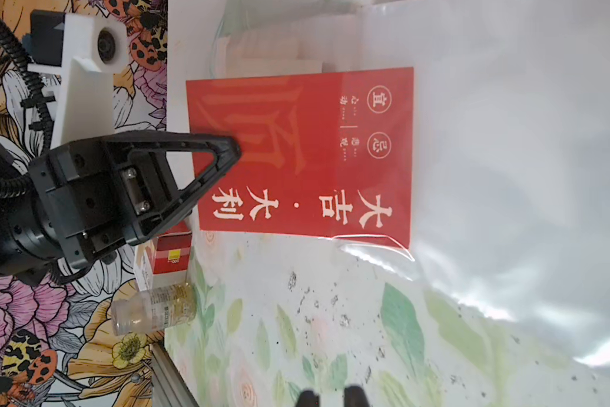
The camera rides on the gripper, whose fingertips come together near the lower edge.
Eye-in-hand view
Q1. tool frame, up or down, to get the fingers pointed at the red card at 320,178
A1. Down.

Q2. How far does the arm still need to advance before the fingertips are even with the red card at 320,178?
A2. Approximately 15.4 cm.

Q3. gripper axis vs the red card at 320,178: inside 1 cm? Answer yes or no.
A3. No.

